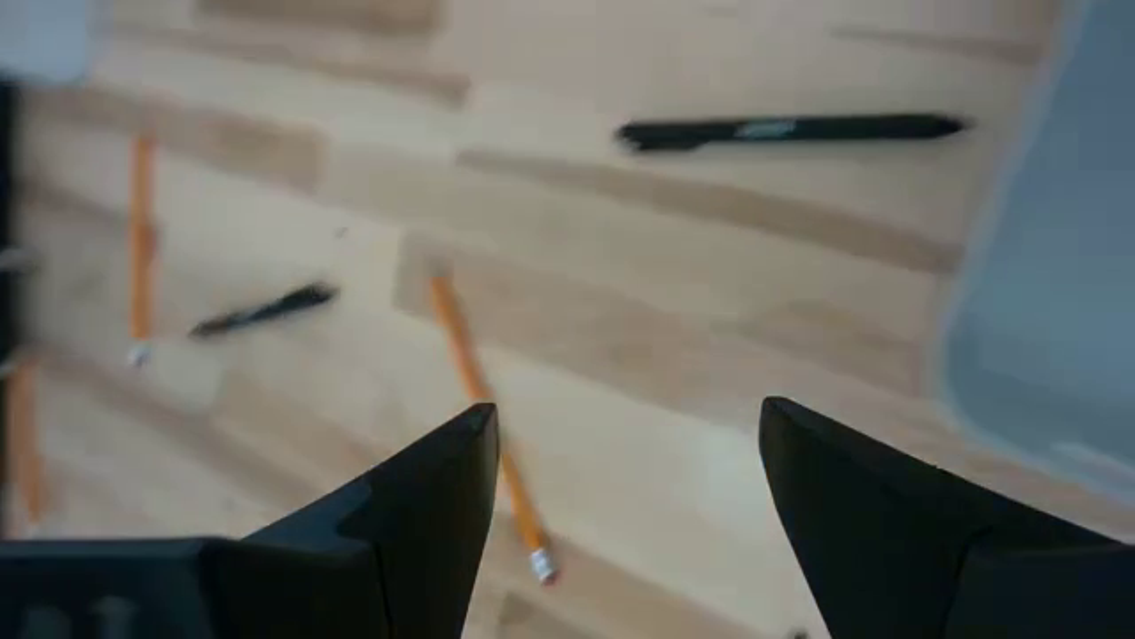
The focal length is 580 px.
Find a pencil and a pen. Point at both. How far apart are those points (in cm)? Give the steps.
Pencil: pixel (469, 368), depth ≈ 32.4 cm
Pen: pixel (791, 130), depth ≈ 24.2 cm
Difference across the image ≈ 18.5 cm
Depth difference = 32.4 − 24.2 = 8.2 cm
Straight-line distance = √(difference across the image² + depth difference²) = √(18.5² + 8.2²) = 20.2 cm
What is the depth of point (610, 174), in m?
0.280
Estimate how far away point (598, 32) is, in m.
0.276
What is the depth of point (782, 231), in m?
0.250
